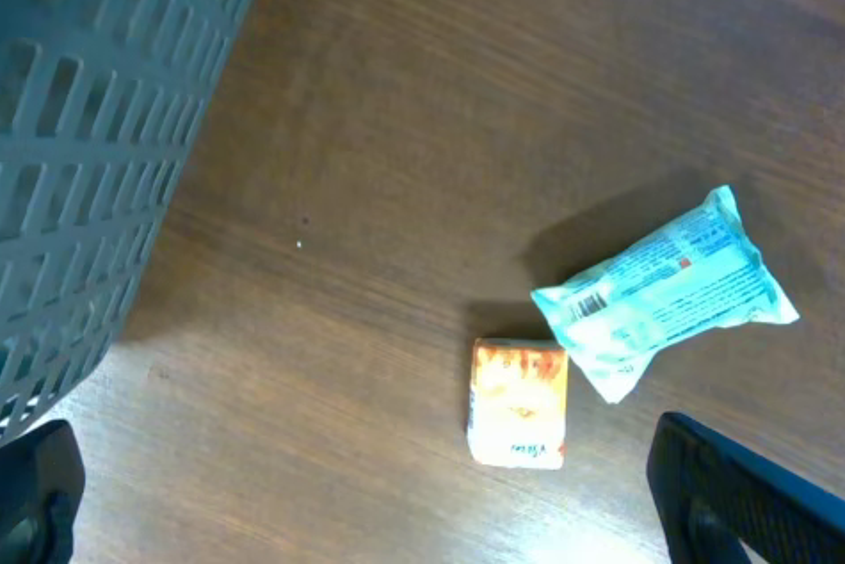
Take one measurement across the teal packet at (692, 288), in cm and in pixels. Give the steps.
True size: about 11.5 cm
Endpoints: (570, 355), (759, 253)
Size in pixels = sqrt((759 - 570)^2 + (355 - 253)^2) = 215 px
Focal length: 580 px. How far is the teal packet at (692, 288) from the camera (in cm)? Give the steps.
Distance = focal length * true size / size in pixels = 580 * 11.5 / 215 = 31.0 cm
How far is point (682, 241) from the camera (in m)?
0.32
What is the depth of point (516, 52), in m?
0.35
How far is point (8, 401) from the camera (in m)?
0.25
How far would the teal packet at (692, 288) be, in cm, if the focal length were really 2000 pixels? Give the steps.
Distance = focal length * true size / size in pixels = 2000 * 11.5 / 215 = 107.0 cm
